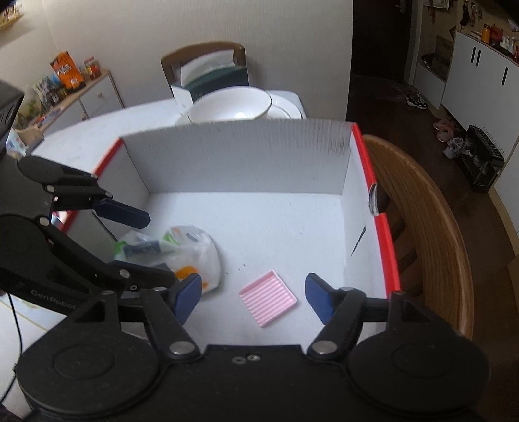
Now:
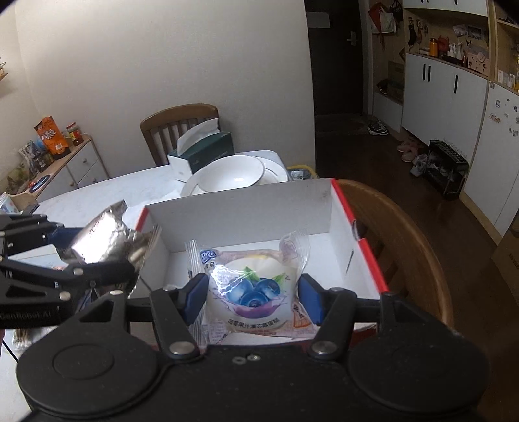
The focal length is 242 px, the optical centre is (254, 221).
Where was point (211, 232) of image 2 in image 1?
[195, 174]
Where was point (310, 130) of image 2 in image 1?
[344, 85]
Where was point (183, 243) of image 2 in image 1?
[164, 184]
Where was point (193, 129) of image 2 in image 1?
[202, 59]
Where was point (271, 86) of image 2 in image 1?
[306, 33]
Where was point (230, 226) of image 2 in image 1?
[217, 168]
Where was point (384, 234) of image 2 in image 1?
[408, 212]
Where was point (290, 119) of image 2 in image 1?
[323, 69]
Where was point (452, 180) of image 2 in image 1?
[483, 173]
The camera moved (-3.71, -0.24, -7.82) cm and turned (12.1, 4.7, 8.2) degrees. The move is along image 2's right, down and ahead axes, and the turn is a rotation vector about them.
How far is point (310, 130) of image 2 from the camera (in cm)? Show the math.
In image 1: (344, 85)
Lens distortion: too large to triangulate
Estimated depth: about 129.5 cm
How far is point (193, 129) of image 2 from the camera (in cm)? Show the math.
In image 1: (202, 59)
Lens distortion: too large to triangulate
Estimated depth: about 52.8 cm
